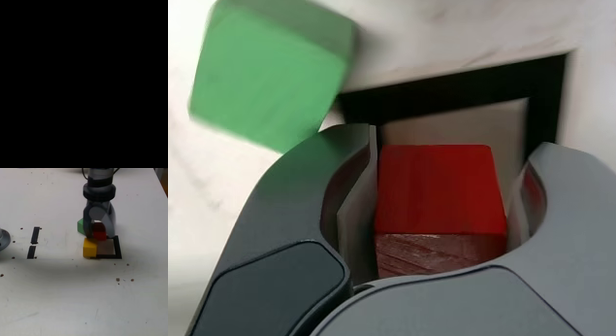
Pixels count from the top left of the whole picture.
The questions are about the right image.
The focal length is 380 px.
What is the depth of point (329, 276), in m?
0.07
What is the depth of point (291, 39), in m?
0.10
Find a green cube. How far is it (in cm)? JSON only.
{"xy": [271, 63], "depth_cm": 10.8}
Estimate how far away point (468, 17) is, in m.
0.13
